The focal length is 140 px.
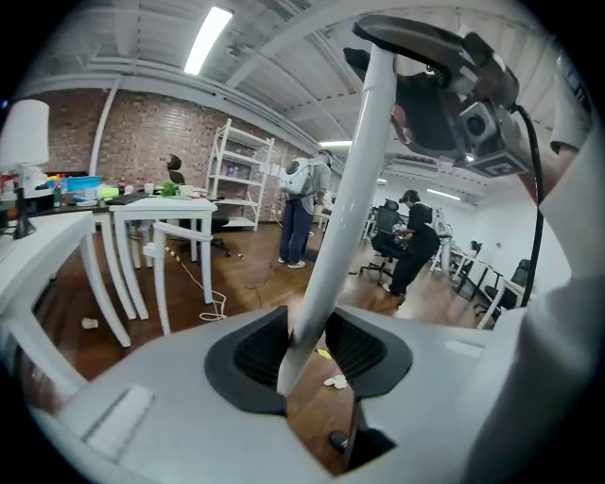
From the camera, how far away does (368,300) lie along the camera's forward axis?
1.500 meters

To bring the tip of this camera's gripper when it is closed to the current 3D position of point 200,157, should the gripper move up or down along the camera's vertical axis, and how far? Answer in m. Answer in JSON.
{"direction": "up", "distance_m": 1.626}

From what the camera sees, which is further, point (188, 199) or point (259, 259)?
point (259, 259)

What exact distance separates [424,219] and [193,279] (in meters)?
2.580

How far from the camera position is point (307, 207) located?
1733 millimetres

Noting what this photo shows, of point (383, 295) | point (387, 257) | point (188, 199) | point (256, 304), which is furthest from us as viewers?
point (387, 257)

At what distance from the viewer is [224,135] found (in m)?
1.906

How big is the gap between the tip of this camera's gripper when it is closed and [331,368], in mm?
1002

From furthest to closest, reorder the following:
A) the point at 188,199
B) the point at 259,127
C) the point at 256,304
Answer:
1. the point at 259,127
2. the point at 256,304
3. the point at 188,199

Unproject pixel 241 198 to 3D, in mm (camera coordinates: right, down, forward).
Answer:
(-1471, -951, 3206)

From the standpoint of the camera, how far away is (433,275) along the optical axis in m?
2.715

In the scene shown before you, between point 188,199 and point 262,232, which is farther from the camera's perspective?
point 262,232

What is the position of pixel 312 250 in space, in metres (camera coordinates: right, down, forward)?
(0.187, 0.243, 2.760)

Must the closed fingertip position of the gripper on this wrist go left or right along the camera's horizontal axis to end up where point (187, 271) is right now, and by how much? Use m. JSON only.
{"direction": "left", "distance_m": 1.212}

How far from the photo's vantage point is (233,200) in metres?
2.618

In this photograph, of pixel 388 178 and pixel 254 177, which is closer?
pixel 254 177

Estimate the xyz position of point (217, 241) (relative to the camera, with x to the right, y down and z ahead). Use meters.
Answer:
(-1.336, 0.062, 2.052)

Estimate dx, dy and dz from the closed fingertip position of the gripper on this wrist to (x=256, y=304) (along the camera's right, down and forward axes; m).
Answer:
(-0.403, 0.524, 1.014)

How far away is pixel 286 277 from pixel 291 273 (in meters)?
0.122

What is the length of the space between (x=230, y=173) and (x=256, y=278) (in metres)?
2.044

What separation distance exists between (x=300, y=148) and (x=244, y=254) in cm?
373.8

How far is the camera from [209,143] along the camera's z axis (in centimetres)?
222.7

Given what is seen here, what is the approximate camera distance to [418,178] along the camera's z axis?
4510 mm

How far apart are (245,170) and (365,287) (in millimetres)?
3388

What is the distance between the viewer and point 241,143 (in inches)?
104.96

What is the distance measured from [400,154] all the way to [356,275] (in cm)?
426.7

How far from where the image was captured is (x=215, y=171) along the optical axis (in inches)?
99.28
